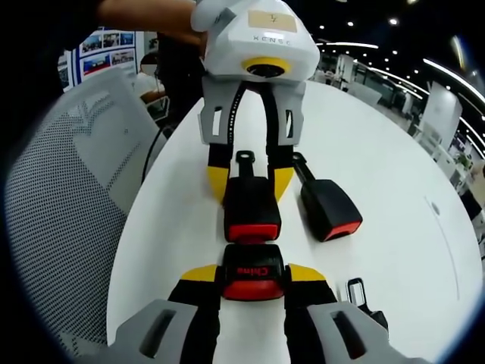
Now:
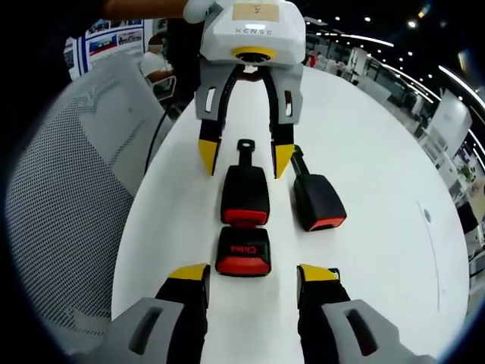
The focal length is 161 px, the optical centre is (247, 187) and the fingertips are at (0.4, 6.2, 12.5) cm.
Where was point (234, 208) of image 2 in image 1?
[239, 223]
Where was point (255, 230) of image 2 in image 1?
[264, 246]
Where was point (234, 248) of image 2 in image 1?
[242, 270]
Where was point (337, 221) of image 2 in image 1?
[353, 226]
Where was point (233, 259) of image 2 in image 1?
[240, 283]
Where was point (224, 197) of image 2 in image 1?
[227, 211]
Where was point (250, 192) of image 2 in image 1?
[256, 205]
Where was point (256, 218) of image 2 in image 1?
[265, 232]
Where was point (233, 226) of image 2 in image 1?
[239, 243]
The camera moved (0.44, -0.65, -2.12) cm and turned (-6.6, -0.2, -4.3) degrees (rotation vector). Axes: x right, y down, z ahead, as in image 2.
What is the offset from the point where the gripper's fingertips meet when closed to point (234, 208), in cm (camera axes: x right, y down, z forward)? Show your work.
In image 1: (239, 223)
Lens distortion: small
Corrected for the turn = (239, 223) rotated by (6.6, 0.2, 4.3) degrees = (238, 203)
Disparity in y = 203 - 208 = -5 px, too small to triangulate
Depth ~ 16.1 cm
Right of the camera = (x - centre x) * depth / focal length = (234 - 247) * 16.1 / 161 = -1.3 cm
Down from the camera = (y - centre y) * depth / focal length = (208 - 187) * 16.1 / 161 = 2.1 cm
From the fingertips = (right, down, depth) - fingertips = (-1.3, 2.1, 16.1) - (0.4, 6.2, 12.5) = (-1.7, -4.1, 3.6) cm
Would the fingertips close on that exact spot? no
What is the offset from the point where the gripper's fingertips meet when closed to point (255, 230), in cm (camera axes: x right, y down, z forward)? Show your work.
In image 1: (264, 246)
Lens distortion: small
Corrected for the turn = (264, 246) rotated by (6.6, 0.2, 4.3) degrees = (260, 227)
Disparity in x = 260 - 255 = 5 px, too small to triangulate
Depth ~ 15.5 cm
Right of the camera = (x - centre x) * depth / focal length = (255 - 247) * 15.5 / 161 = 0.8 cm
Down from the camera = (y - centre y) * depth / focal length = (230 - 187) * 15.5 / 161 = 4.1 cm
From the fingertips = (right, down, depth) - fingertips = (0.8, 4.1, 15.5) - (0.4, 6.2, 12.5) = (0.4, -2.1, 3.0) cm
Would the fingertips close on that exact spot? no
